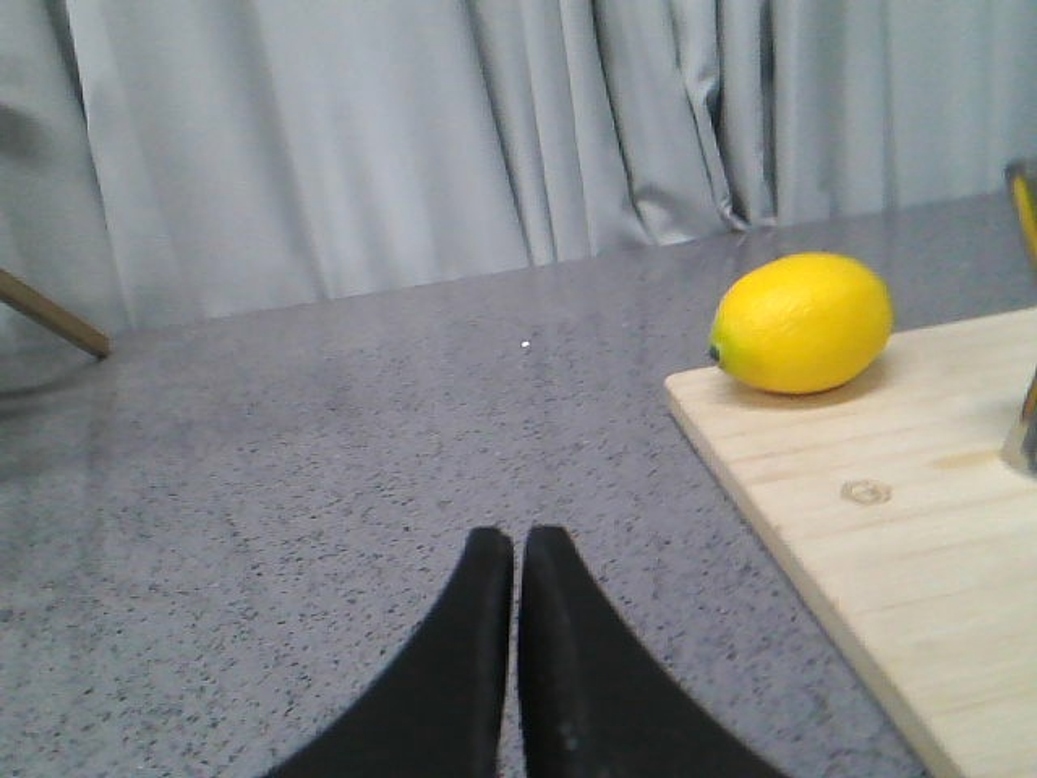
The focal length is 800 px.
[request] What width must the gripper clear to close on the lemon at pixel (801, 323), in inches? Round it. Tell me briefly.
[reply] Just about 3 inches.
